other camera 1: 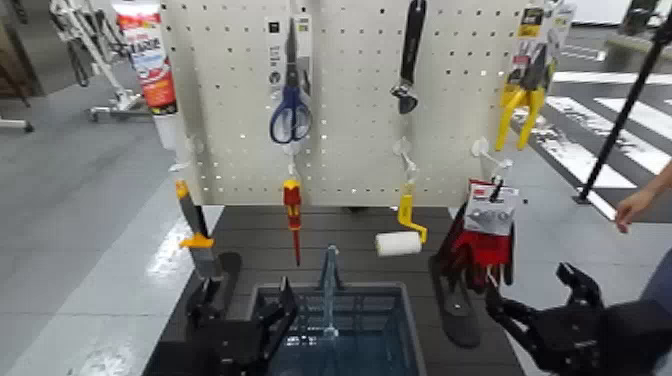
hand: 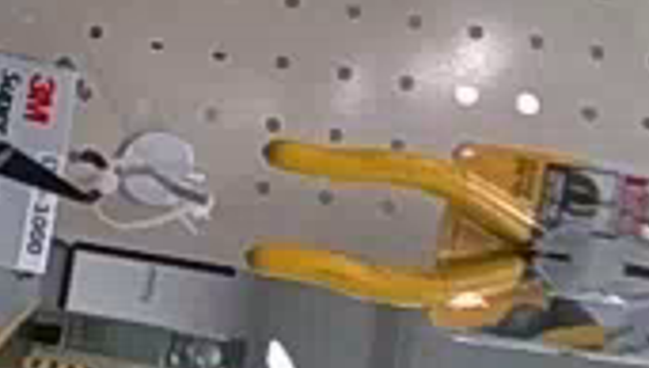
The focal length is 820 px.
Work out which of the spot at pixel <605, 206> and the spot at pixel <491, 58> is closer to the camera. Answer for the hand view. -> spot at pixel <605, 206>
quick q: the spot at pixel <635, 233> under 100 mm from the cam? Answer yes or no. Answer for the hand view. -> No.
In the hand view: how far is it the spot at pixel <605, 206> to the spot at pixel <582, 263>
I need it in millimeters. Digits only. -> 24
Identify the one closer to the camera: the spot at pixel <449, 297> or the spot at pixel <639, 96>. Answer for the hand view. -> spot at pixel <449, 297>
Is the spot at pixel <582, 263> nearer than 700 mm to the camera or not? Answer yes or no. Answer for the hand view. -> Yes.
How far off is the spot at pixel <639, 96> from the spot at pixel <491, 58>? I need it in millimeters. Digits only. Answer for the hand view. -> 71
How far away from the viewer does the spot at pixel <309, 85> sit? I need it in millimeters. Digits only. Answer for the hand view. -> 380
